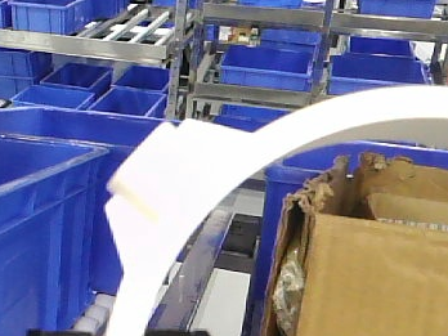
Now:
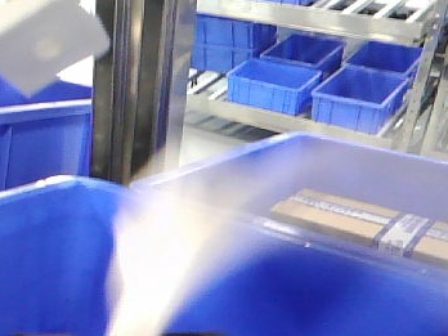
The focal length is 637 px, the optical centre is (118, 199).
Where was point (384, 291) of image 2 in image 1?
[53, 155]
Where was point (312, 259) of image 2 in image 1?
[10, 144]
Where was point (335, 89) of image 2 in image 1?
[107, 107]
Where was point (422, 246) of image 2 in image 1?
hidden
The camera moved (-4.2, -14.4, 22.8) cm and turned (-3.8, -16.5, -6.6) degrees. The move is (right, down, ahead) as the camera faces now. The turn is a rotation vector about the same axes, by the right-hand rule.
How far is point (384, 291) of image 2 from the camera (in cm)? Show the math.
In image 1: (53, 155)
Lens distortion: small
With the camera's turn undone = (53, 155) rotated by (3.8, 16.5, 6.6) degrees = (246, 115)
Disparity in y = 115 - 291 = -176 px
Pixels from centre = 115 - 199 = -84 px
Depth = (focal length * move down - pixels from centre * move ahead) / disparity = (637 * (-14.4) - (-84) * 22.8) / (-176) = (-9172.8 - (-1915.2)) / (-176) = -7257.6 / (-176) = 41.2 cm
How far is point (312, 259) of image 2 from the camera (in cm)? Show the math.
In image 1: (10, 144)
Lens distortion: small
With the camera's turn undone = (10, 144) rotated by (3.8, 16.5, 6.6) degrees = (204, 100)
Disparity in y = 100 - 259 = -159 px
Pixels from centre = 100 - 199 = -99 px
Depth = (focal length * move down - pixels from centre * move ahead) / disparity = (637 * (-14.4) - (-99) * 22.8) / (-159) = (-9172.8 - (-2257.2)) / (-159) = -6915.6 / (-159) = 43.5 cm
